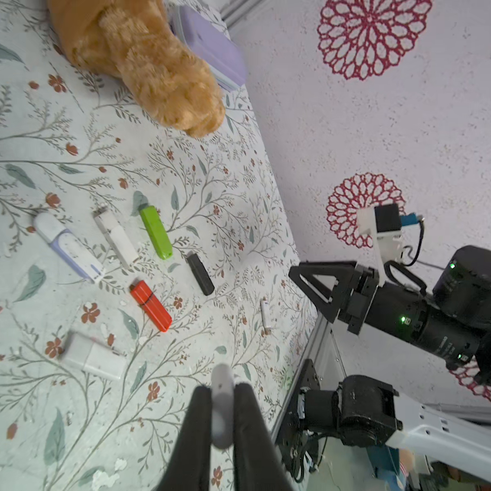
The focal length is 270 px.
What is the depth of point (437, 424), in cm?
39.7
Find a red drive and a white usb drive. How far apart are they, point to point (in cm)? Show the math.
Red drive: pixel (143, 293), depth: about 28.3 cm
White usb drive: pixel (107, 222), depth: about 26.9 cm
Offset in the image plane: about 7.4 cm
Depth offset = 28.3 - 26.9 = 1.4 cm
Total distance = sqrt(offset in the image plane^2 + depth offset^2) = sqrt(7.4^2 + 1.4^2) = 7.5 cm
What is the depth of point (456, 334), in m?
0.294
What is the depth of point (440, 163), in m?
0.595
